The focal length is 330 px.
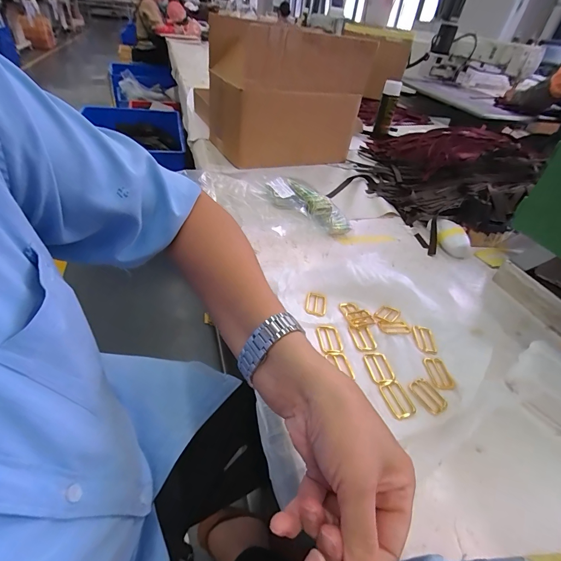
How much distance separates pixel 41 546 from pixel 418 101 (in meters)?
2.675

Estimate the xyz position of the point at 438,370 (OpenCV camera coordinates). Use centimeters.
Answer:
(20.7, 11.8, 42.9)

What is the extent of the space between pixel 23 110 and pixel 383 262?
21.97 inches

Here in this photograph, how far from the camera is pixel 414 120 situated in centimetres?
160.9

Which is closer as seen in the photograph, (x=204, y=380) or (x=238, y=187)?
(x=204, y=380)

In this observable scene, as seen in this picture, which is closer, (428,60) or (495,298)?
(495,298)

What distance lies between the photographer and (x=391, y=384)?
0.406 meters

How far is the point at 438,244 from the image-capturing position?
697 millimetres

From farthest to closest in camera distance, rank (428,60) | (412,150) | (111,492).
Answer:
(428,60) > (412,150) > (111,492)

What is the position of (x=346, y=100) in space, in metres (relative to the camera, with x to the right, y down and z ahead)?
(0.185, -0.501, 0.913)

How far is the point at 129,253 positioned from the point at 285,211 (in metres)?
0.428

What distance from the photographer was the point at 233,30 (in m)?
0.865

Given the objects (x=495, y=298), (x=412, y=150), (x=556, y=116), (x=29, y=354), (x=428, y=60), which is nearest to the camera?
(x=29, y=354)

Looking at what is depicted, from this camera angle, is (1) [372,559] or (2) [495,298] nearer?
(1) [372,559]

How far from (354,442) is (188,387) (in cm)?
34.2

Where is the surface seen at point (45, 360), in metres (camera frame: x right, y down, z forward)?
(-0.147, 0.050, 0.205)

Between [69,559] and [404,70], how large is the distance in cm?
274.3

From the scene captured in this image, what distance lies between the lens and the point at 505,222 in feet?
2.209

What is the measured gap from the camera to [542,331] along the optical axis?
0.521 m

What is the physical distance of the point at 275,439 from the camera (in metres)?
0.341

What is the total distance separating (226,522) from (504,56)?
245.1 cm

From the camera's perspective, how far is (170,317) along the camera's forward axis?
56.09 inches

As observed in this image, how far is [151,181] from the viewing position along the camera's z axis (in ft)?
1.004
